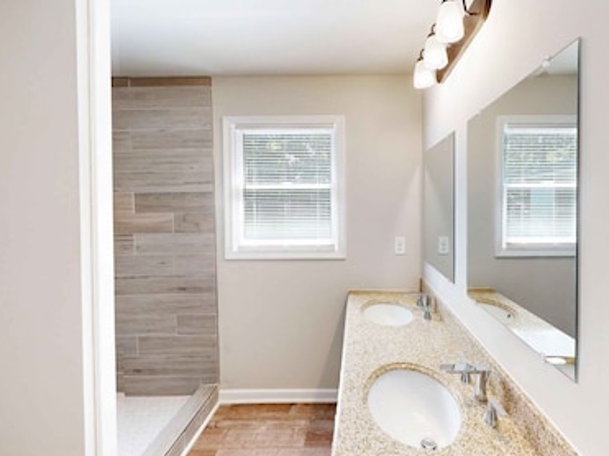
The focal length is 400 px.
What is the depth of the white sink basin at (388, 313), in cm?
259.8
